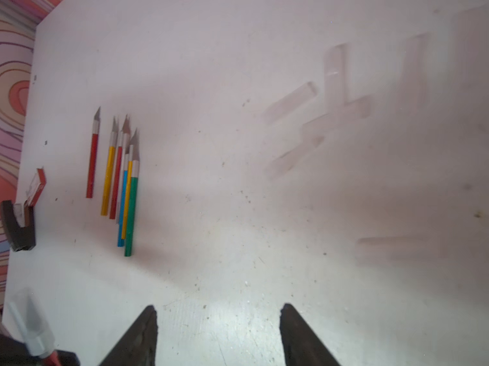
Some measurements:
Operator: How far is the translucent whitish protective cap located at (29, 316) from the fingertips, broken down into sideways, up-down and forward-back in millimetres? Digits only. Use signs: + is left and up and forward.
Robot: +111, -27, +18
